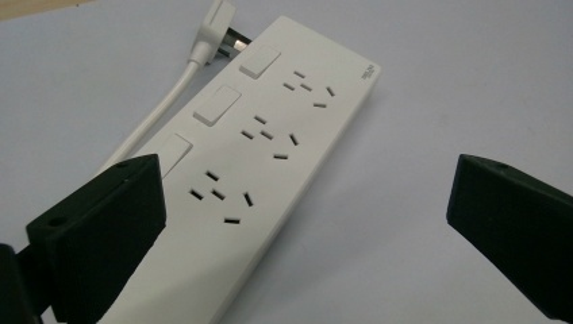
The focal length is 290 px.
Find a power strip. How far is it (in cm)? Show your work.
Pixel: (243, 145)
Opposite edges: (153, 136), (283, 222)
Apparent size = sqrt((283 - 153)**2 + (222 - 136)**2) = 156 px
Physical size ~ 8.5 cm
Depth = focal length * physical size / apparent size = 290 * 8.5 / 156 = 15.8 cm
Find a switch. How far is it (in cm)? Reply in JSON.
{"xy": [256, 65], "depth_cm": 18.5}
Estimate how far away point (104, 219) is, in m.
0.064
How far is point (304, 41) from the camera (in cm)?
20.0
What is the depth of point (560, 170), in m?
0.202
